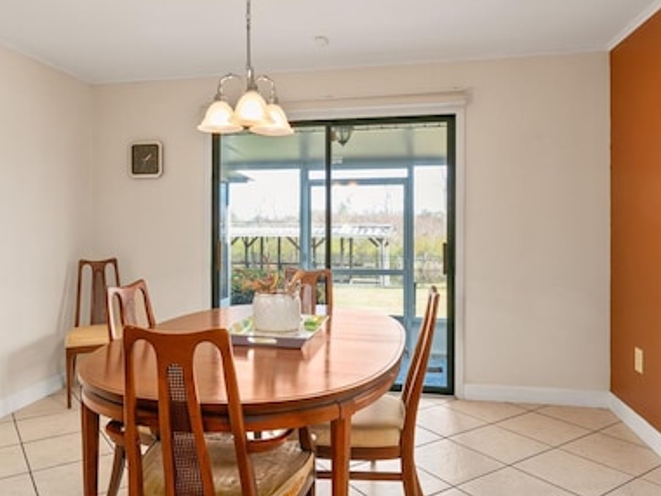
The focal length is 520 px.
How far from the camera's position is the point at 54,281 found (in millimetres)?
3830

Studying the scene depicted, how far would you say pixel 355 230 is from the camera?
405 cm

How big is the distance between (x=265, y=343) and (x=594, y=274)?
256 centimetres

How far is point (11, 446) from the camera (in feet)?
9.60

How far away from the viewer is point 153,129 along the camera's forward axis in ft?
13.6

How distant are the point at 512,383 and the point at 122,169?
339 cm

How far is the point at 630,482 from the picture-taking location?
250 cm

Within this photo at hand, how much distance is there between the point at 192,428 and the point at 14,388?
284cm

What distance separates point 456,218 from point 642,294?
1.24 m

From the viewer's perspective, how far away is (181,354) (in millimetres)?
1273

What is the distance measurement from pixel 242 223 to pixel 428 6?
220 centimetres

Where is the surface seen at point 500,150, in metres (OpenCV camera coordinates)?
(1.18, -0.68, 3.64)

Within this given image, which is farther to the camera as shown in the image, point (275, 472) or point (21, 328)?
point (21, 328)

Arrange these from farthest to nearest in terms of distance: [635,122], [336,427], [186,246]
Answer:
1. [186,246]
2. [635,122]
3. [336,427]

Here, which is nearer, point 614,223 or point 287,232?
point 614,223

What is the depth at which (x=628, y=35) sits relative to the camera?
315 cm

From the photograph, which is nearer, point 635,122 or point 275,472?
point 275,472

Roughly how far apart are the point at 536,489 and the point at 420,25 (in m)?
2.55

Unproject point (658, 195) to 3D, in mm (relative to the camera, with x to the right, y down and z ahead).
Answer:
(1772, -283, 2823)

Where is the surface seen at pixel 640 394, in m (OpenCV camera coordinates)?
(1.81, 0.85, 3.05)

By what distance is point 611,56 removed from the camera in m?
3.43

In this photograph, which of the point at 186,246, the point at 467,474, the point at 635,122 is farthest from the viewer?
the point at 186,246

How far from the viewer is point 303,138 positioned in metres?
4.10
